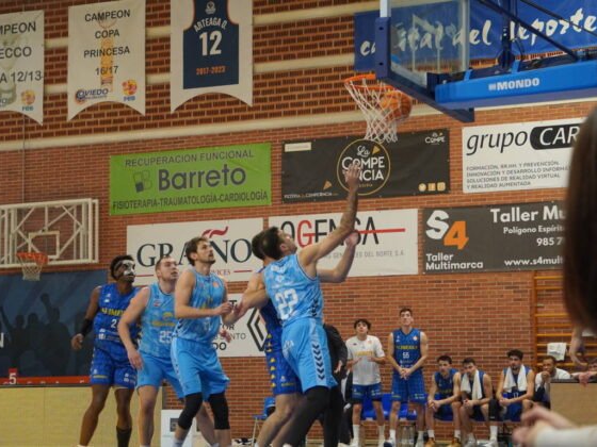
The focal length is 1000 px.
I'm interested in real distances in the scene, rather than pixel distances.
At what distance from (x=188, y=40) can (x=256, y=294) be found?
11.3 metres

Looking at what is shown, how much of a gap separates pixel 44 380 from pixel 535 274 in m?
9.64

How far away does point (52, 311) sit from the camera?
19.8m

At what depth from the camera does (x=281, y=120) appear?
18.7 metres

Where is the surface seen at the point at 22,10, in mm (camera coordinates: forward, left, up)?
(21094, 5848, 4536)

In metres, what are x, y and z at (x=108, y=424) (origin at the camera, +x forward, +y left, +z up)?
(15.84, 3.03, -3.20)

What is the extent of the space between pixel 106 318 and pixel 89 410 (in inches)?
42.0

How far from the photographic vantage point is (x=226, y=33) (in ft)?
63.3

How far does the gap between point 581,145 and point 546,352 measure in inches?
593

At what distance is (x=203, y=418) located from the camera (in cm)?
981

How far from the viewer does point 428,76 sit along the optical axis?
10.5m

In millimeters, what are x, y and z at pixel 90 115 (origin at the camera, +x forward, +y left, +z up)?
(20212, 4236, 2199)

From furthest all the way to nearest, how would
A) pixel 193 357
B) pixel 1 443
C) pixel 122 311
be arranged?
pixel 1 443, pixel 122 311, pixel 193 357

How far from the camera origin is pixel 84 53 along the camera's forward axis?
20.3 meters

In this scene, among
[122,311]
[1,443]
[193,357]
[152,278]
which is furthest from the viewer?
[152,278]

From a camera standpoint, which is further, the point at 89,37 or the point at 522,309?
the point at 89,37

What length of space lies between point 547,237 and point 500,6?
6465 millimetres

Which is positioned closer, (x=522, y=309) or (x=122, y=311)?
(x=122, y=311)

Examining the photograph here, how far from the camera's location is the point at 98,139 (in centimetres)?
2012

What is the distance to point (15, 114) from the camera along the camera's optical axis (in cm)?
2073

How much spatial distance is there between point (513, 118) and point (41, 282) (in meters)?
9.77

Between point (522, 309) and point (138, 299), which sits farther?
point (522, 309)

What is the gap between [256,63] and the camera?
19.0m
